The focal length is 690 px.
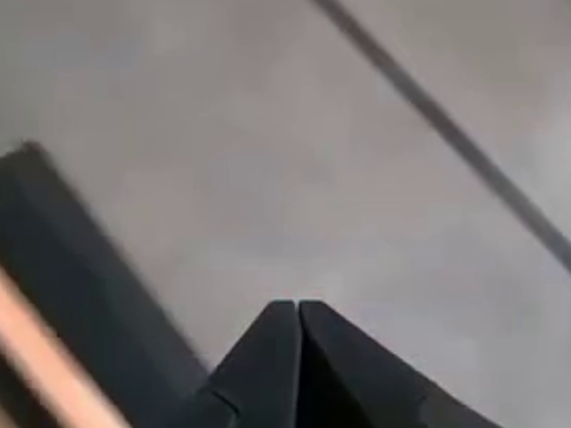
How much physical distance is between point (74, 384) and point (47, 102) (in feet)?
3.809

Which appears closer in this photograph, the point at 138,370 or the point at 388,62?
the point at 138,370

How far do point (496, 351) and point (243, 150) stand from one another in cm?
73.4

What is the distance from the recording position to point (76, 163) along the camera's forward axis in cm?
138.7

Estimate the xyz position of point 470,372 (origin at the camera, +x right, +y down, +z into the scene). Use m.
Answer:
(0.404, 0.349, 1.539)

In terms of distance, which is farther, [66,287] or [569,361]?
[569,361]

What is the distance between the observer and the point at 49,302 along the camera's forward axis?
393 millimetres

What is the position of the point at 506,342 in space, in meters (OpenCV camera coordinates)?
(0.505, 0.297, 1.615)

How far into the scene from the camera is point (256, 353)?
0.085m

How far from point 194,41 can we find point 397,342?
33.32 inches

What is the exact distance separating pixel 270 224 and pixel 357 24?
69.8 centimetres

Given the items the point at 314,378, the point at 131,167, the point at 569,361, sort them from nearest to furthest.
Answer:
the point at 314,378, the point at 131,167, the point at 569,361

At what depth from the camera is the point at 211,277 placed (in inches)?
54.87

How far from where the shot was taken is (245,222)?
148.1 centimetres

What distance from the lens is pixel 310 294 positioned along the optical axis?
1466mm

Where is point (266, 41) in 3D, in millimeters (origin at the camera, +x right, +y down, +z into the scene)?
(-52, -437, 1733)

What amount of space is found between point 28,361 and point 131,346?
0.059 meters

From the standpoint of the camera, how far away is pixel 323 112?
5.589 ft

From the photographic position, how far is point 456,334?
1.567 metres

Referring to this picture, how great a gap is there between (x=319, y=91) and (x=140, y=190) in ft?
1.840

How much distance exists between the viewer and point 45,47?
1474 mm

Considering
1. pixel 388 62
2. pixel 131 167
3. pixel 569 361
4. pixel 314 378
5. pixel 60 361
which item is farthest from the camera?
pixel 388 62

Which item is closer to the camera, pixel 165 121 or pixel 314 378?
pixel 314 378
